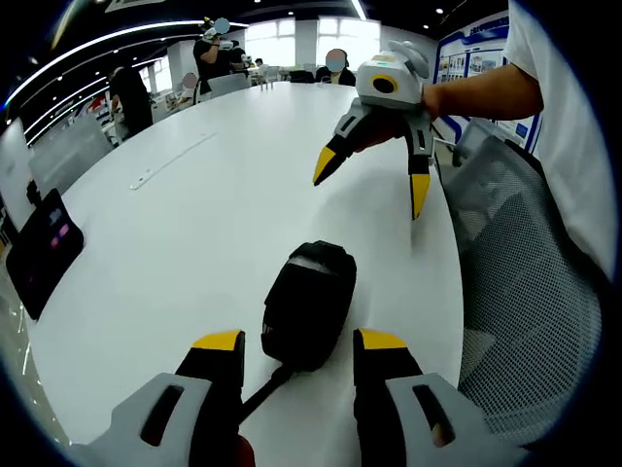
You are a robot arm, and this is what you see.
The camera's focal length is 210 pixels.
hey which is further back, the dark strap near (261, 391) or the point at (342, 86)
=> the point at (342, 86)
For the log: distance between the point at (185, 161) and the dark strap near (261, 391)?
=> 18 inches
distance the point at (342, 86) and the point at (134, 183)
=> 67 inches
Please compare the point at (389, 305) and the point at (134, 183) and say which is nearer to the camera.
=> the point at (389, 305)
